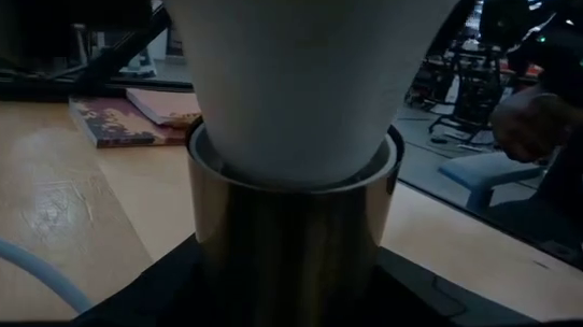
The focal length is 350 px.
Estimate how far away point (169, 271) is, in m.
0.075
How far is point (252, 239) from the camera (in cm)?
6.3
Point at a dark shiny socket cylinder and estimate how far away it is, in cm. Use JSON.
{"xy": [290, 240], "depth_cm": 6.1}
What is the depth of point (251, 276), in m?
0.067
